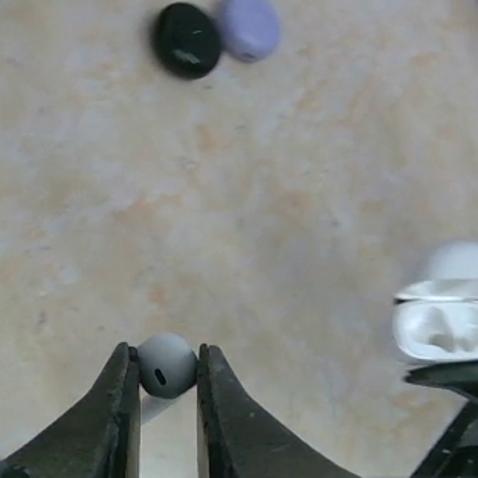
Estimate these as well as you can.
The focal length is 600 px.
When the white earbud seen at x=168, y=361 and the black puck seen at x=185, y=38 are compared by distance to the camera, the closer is the white earbud.
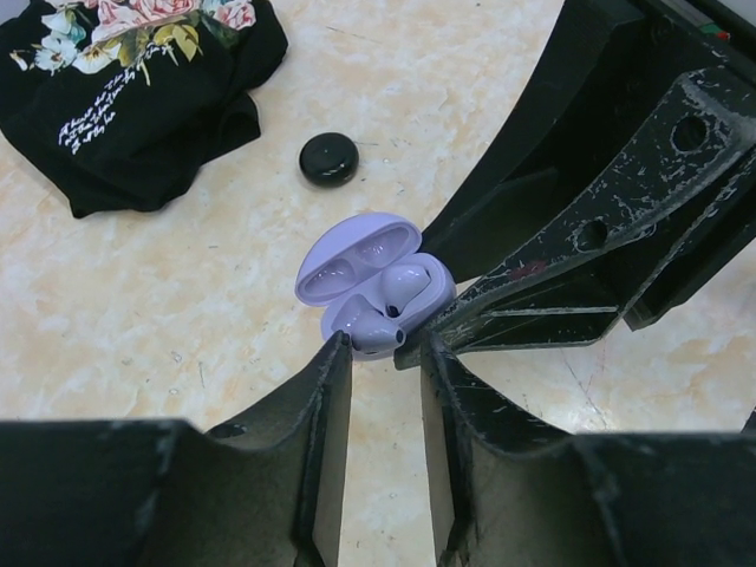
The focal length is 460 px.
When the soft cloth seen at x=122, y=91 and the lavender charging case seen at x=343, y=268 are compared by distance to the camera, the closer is the lavender charging case.
